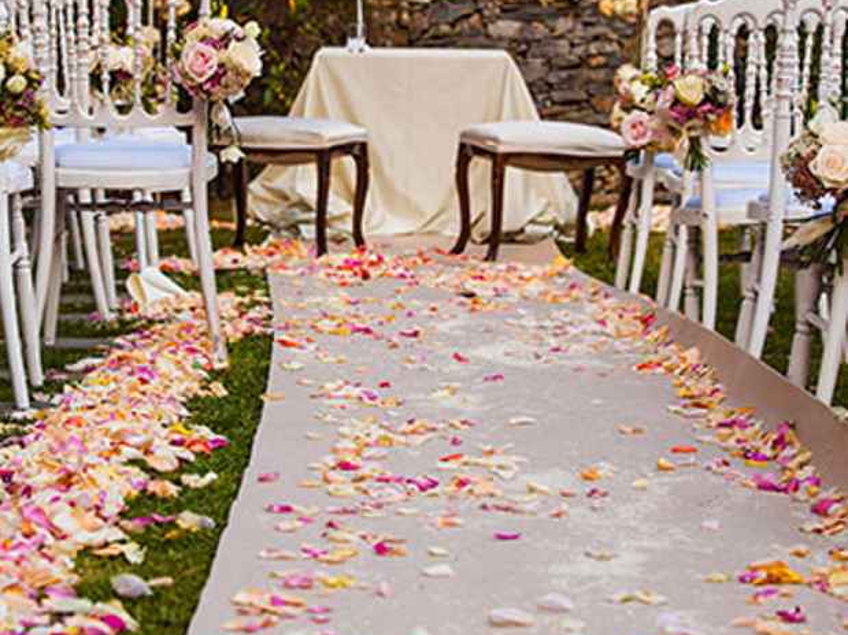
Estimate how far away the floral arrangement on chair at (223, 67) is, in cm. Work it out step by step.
Edges: (220, 16), (220, 132)
True span ≈ 31.6 cm
Apparent span = 132 - 16 = 116 px
Focal length ≈ 1820 px
Depth = focal length × true span / apparent span = 1820 × 31.6 / 116 = 495.8 cm
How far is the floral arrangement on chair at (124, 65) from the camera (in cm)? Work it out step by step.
Edges: (148, 26), (148, 115)
True span ≈ 25.5 cm
Apparent span = 115 - 26 = 89 px
Depth = focal length × true span / apparent span = 1820 × 25.5 / 89 = 521.5 cm
